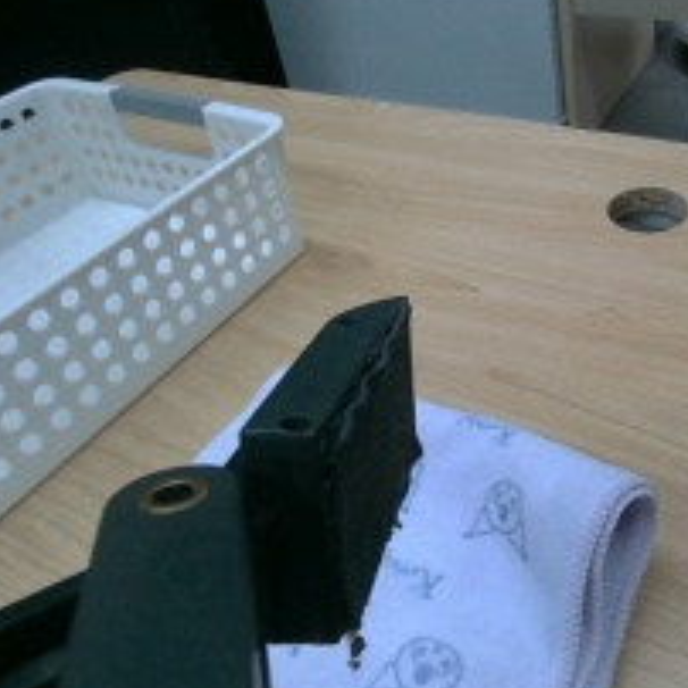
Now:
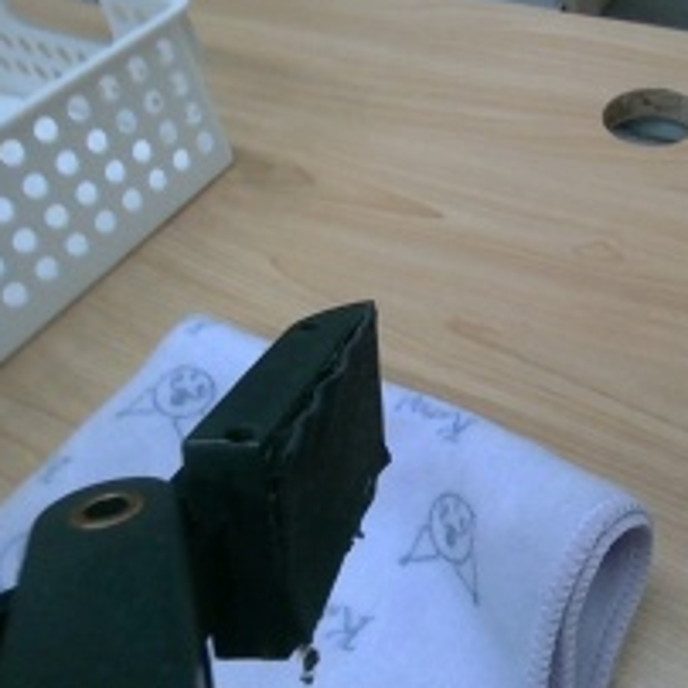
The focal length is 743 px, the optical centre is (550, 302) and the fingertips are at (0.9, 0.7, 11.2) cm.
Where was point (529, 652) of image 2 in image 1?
[567, 585]
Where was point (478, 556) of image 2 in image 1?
[526, 523]
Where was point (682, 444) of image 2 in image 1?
[679, 457]
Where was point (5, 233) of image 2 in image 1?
[139, 303]
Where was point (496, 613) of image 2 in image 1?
[541, 564]
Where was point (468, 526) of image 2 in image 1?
[517, 503]
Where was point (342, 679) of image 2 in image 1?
[424, 619]
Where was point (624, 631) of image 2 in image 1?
[638, 582]
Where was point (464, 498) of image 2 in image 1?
[514, 483]
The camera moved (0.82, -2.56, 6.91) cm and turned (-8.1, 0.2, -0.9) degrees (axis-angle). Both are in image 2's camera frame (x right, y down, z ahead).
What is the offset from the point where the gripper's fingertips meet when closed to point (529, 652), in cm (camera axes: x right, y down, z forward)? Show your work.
Same point in image 1: (567, 585)
Lens distortion: small
Without the rotation = (567, 585) rotated by (8.1, -0.2, 0.9) degrees = (560, 470)
Parallax in y = 470 - 652 = -182 px
Pixels from centre = 470 - 302 = 168 px
Depth = (focal length * move down - pixels from centre * move ahead) / parallax = (743 * (-2.56) - 168 * 6.91) / (-182) = (-1902.08 - 1160.88) / (-182) = -3062.96 / (-182) = 16.8 cm
Right of the camera = (x - centre x) * depth / focal length = (529 - 550) * 16.8 / 743 = -0.5 cm
Down from the camera = (y - centre y) * depth / focal length = (652 - 302) * 16.8 / 743 = 7.9 cm
From the fingertips = (right, down, depth) - fingertips = (-0.5, 7.9, 16.8) - (0.9, 0.7, 11.2) = (-1.4, 7.2, 5.6) cm
Would closing now pinch that exact spot? no
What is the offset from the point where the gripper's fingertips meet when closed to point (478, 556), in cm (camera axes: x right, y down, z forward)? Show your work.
Same point in image 1: (526, 523)
Lens distortion: small
Without the rotation = (526, 523) rotated by (8.1, -0.2, 0.9) degrees = (522, 412)
Parallax in y = 412 - 556 = -144 px
Pixels from centre = 412 - 302 = 110 px
Depth = (focal length * move down - pixels from centre * move ahead) / parallax = (743 * (-2.56) - 110 * 6.91) / (-144) = (-1902.08 - 760.1) / (-144) = -2662.18 / (-144) = 18.5 cm
Right of the camera = (x - centre x) * depth / focal length = (478 - 550) * 18.5 / 743 = -1.8 cm
Down from the camera = (y - centre y) * depth / focal length = (556 - 302) * 18.5 / 743 = 6.3 cm
From the fingertips = (right, down, depth) - fingertips = (-1.8, 6.3, 18.5) - (0.9, 0.7, 11.2) = (-2.7, 5.6, 7.3) cm
Would closing now pinch that exact spot? no
